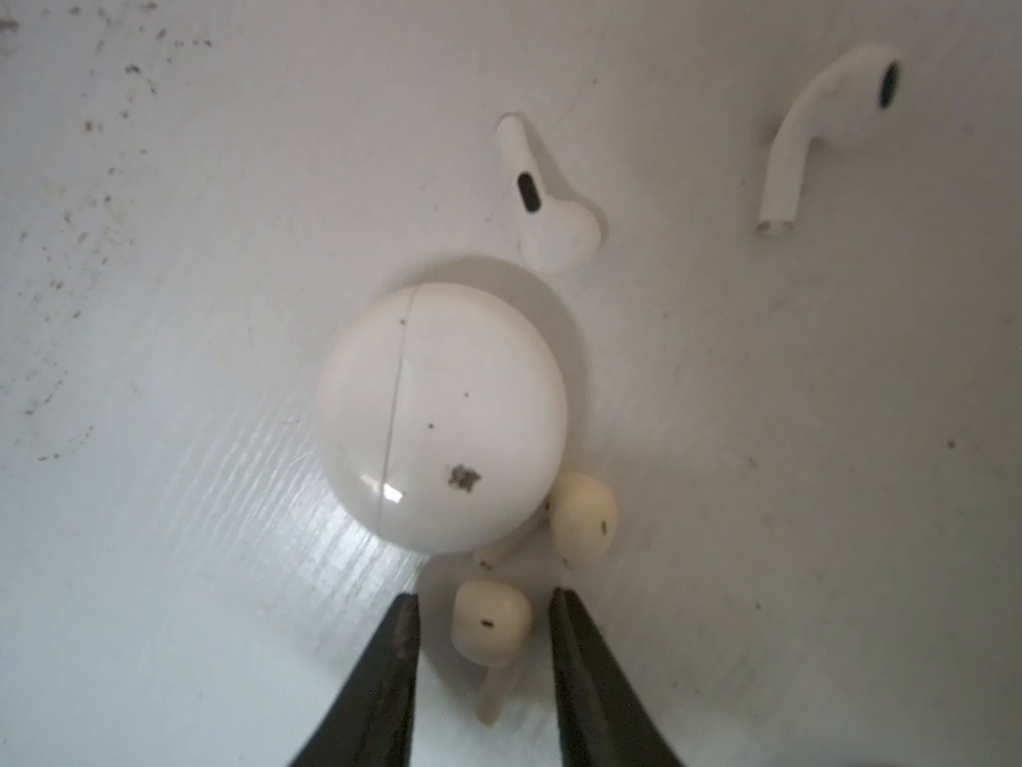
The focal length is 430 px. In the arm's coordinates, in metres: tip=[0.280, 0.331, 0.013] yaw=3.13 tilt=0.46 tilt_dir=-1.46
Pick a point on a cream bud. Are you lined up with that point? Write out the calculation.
Cream bud: at (492, 620)
Going straight down, the gripper lands at: (480, 618)
Offset right in the image ~ 0.002 m
Offset up in the image ~ 0.000 m
Image right, in the arm's axes = (cos(yaw), sin(yaw)) = (cos(3.13), sin(3.13)) = (-1.000, 0.012)
Image up, in the arm's axes = (-sin(yaw), cos(yaw)) = (-0.012, -1.000)
Move = offset right * image right + offset up * image up = 0.002 * (-1.000, 0.012) + 0.000 * (-0.012, -1.000) = (-0.002, 0.000) m
New position = tip + move = (0.280, 0.331) + (-0.002, 0.000) = (0.278, 0.331) m
Length of the move = sqrt((-0.002)**2 + 0.000**2) = 0.002 m
Lined up (within 0.02 m)? 0.002 < 0.02, so yes
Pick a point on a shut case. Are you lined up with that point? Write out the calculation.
Shut case: at (439, 419)
Going straight down, the gripper lands at: (480, 618)
Offset right in the image ~ -0.006 m
Offset up in the image ~ 0.043 m
Image right, in the arm's axes = (cos(yaw), sin(yaw)) = (cos(3.13), sin(3.13)) = (-1.000, 0.012)
Image up, in the arm's axes = (-sin(yaw), cos(yaw)) = (-0.012, -1.000)
Move = offset right * image right + offset up * image up = -0.006 * (-1.000, 0.012) + 0.043 * (-0.012, -1.000) = (0.005, -0.043) m
New position = tip + move = (0.280, 0.331) + (0.005, -0.043) = (0.285, 0.288) m
Length of the move = sqrt(0.005**2 + (-0.043)**2) = 0.043 m
Lined up (within 0.02 m)? 0.043 >= 0.02, so no
